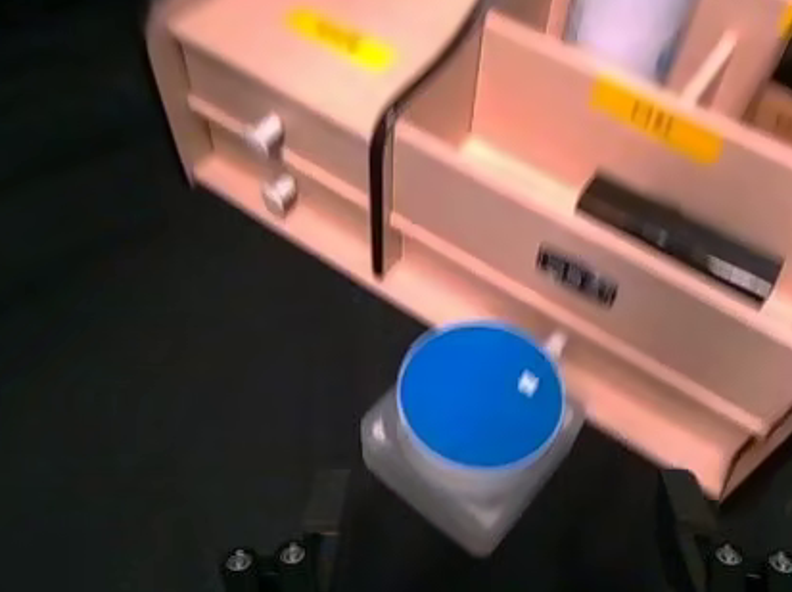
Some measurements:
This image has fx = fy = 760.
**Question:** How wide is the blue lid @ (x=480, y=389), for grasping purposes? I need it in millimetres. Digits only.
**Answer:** 52

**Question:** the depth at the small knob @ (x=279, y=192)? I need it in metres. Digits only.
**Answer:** 0.325

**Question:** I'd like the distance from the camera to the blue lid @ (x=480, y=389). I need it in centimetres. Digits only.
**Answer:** 24.2

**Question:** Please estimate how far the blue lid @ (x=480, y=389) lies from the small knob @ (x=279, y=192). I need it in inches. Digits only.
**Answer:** 5.5

